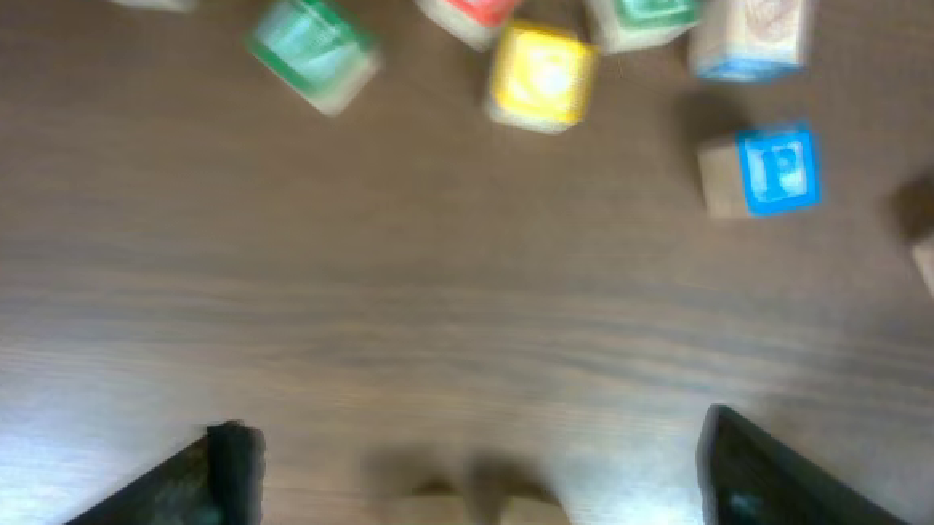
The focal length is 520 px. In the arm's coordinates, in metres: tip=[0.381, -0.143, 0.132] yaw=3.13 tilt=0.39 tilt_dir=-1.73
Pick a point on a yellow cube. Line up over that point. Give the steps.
Yellow cube: at (543, 66)
Going straight down, the gripper lands at: (441, 314)
Error right in the image ≈ 0.039 m
Error up in the image ≈ 0.105 m
Image right, in the arm's axes = (cos(yaw), sin(yaw)) = (cos(3.13), sin(3.13)) = (-1.000, 0.012)
Image up, in the arm's axes = (-sin(yaw), cos(yaw)) = (-0.012, -1.000)
Move = error right · image right + error up · image up = 0.039 · (-1.000, 0.012) + 0.105 · (-0.012, -1.000) = (-0.040, -0.105) m
Target = tip + move = (0.381, -0.143) + (-0.040, -0.105) = (0.341, -0.248) m
Distance to move = √((-0.040)² + (-0.105)²) = 0.112 m
Lined up to begin with (within 0.02 m)? 0.112 ≥ 0.02, so no
